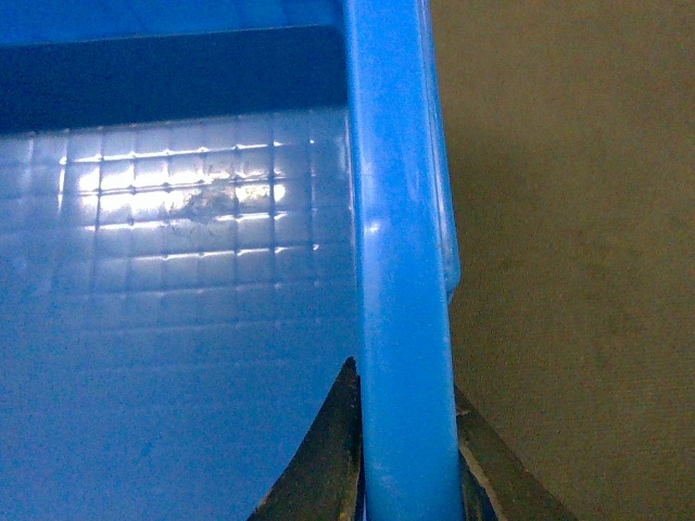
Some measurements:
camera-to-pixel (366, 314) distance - 3.0 in
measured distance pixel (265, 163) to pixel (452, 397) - 8.2 in
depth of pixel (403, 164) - 3.1 in
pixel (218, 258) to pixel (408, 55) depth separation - 5.9 in
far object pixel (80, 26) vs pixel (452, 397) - pixel (80, 26)
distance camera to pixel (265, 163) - 9.9 in
